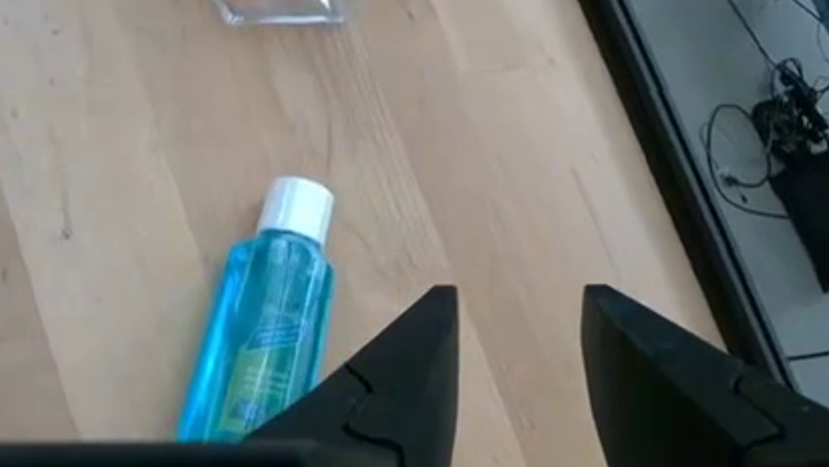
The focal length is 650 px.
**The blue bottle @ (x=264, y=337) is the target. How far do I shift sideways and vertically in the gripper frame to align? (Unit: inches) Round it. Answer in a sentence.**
To line the gripper up with the blue bottle @ (x=264, y=337) in its own frame, it should move 3 in left and 2 in down.

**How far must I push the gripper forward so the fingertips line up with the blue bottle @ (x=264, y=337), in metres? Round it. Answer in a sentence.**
The forward offset of the blue bottle @ (x=264, y=337) from the gripper's fingertips along the gripper's axis is 0.07 m.

